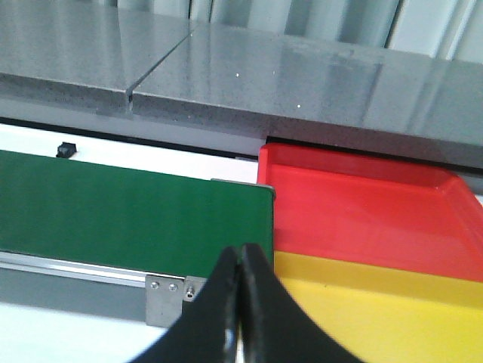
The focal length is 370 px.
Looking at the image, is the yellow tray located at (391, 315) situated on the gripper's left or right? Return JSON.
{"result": "right"}
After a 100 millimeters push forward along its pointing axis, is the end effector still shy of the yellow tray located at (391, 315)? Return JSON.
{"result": true}
